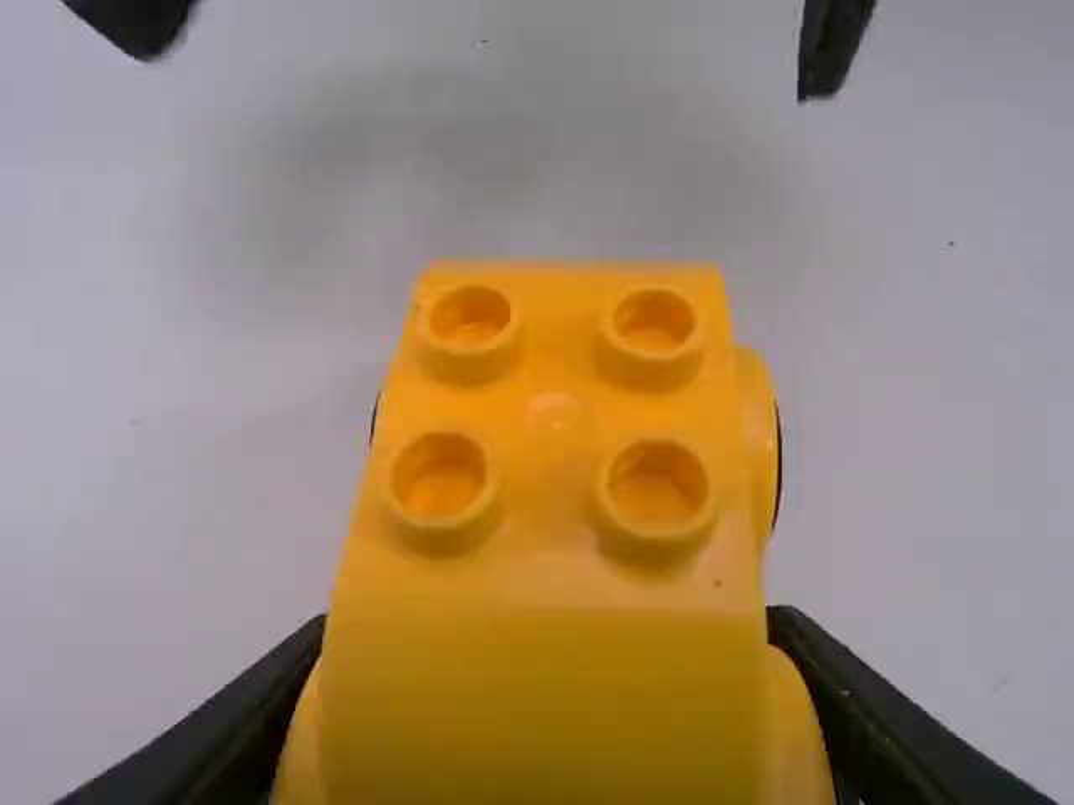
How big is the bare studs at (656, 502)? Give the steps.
True size ≈ 1.3 cm
Opposite edges: (656, 438), (656, 562)
Size in the image = 562 − 438 = 124 px
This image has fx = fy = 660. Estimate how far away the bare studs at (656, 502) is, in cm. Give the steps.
Depth = focal length × true size / size in the image = 660 × 1.3 / 124 = 6.9 cm
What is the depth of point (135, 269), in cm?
15.2
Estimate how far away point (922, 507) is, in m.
0.12
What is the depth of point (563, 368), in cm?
7.8
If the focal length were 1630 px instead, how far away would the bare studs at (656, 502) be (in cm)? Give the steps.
Depth = focal length × true size / size in the image = 1630 × 1.3 / 124 = 17.1 cm
